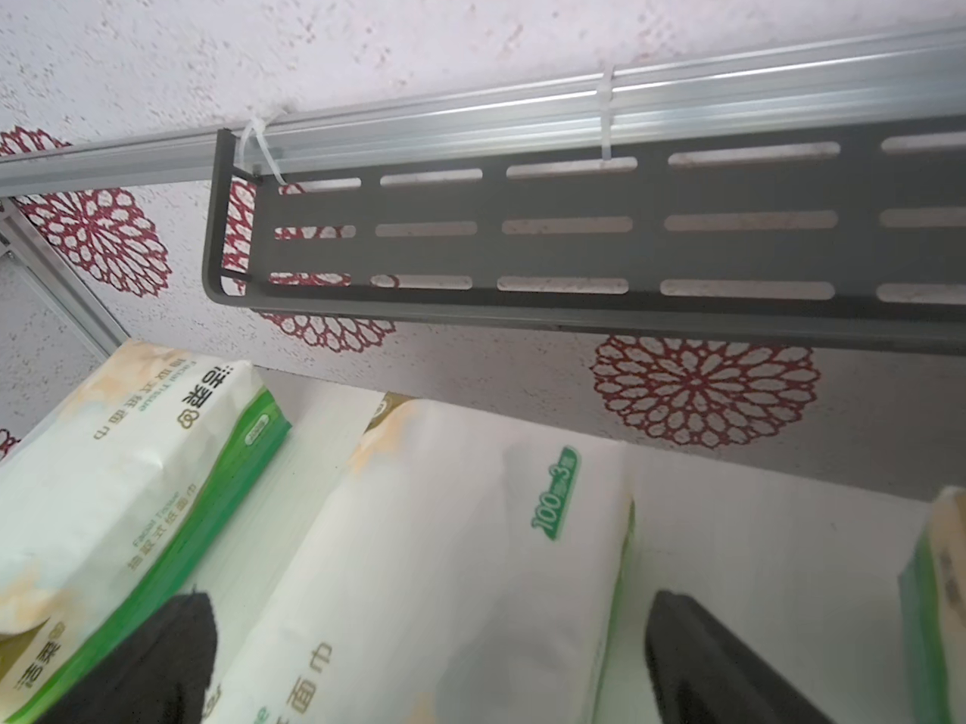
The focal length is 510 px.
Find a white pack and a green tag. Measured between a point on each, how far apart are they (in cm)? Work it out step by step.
White pack: at (417, 663), depth ≈ 11.9 cm
Green tag: at (549, 512), depth ≈ 13.7 cm
Difference in the image plane ≈ 4.5 cm
Depth difference = 13.7 − 11.9 = 1.8 cm
Total distance = √(difference in the image plane² + depth difference²) = √(4.5² + 1.8²) = 4.8 cm
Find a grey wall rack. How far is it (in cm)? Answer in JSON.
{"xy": [937, 235], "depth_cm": 22.4}
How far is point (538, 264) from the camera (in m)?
0.30
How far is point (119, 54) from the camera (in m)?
0.40
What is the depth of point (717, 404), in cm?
44.8
